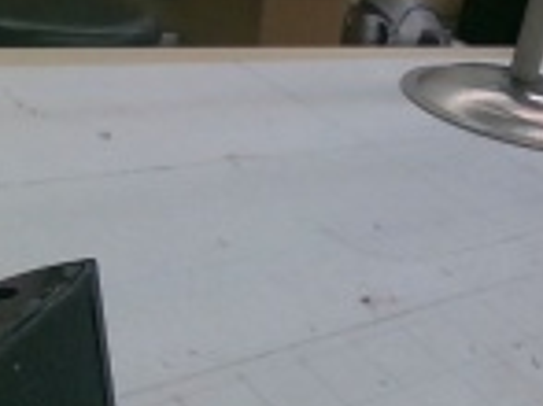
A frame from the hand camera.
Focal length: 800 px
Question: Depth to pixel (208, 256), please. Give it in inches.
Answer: ~11.4 inches

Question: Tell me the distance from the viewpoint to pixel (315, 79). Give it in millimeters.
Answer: ~513 millimeters

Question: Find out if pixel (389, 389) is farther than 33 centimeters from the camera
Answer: no

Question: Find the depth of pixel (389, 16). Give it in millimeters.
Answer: ~2880 millimeters

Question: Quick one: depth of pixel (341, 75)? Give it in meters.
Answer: ~0.530 meters

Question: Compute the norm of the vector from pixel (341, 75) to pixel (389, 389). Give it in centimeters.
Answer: ~33.1 centimeters

